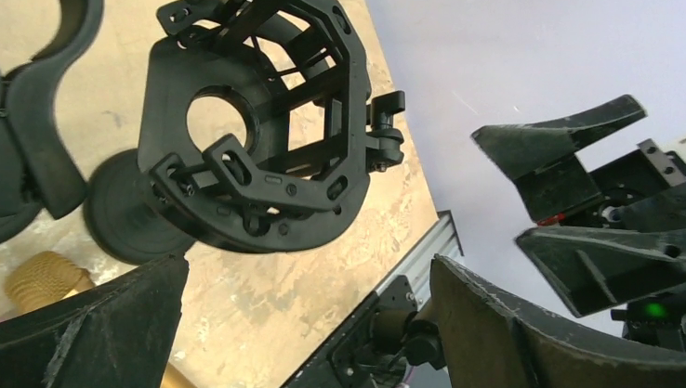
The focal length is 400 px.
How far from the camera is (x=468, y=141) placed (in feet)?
2.326

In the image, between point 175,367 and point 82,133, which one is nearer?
point 82,133

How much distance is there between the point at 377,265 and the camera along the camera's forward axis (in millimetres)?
613

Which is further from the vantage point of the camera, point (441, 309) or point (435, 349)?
point (435, 349)

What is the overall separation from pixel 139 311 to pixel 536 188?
28.8 cm

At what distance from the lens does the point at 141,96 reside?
1.242ft

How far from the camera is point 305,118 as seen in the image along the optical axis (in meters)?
0.535

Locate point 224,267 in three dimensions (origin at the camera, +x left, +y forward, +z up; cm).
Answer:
(12.6, 42.0, -7.9)

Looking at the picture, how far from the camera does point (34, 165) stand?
4.85 inches

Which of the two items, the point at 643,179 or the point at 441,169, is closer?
the point at 643,179

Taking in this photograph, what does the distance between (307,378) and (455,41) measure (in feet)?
1.805

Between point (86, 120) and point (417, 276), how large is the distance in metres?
0.533

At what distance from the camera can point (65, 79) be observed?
33.2cm

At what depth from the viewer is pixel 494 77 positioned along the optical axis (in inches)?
25.27

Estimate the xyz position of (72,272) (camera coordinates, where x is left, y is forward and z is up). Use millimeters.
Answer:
(198, 283, -57)

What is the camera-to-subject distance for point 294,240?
0.144 metres

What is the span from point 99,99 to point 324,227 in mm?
305

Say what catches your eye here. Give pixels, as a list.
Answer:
- black shock mount (256, 109)
